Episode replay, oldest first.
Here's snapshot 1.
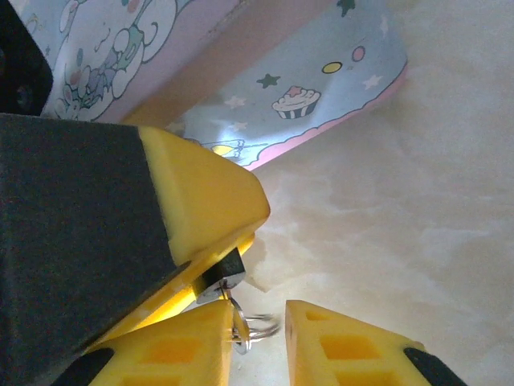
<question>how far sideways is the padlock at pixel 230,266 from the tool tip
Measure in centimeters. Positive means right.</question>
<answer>-0.9</answer>
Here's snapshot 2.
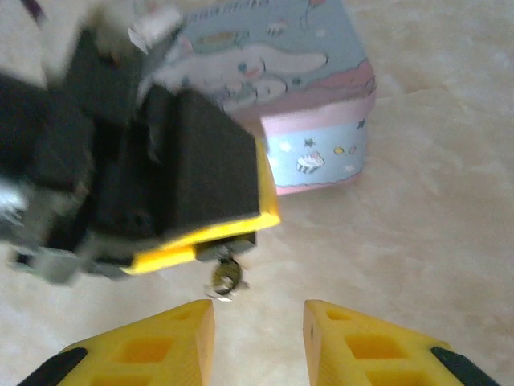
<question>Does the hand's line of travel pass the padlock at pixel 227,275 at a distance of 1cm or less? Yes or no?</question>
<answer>no</answer>
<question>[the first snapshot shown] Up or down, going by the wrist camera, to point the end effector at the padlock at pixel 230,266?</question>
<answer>up</answer>
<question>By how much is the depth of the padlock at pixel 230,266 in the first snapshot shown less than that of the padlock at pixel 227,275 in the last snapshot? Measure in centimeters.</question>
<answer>5.3</answer>
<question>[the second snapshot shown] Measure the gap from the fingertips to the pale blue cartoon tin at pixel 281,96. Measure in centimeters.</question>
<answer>12.2</answer>
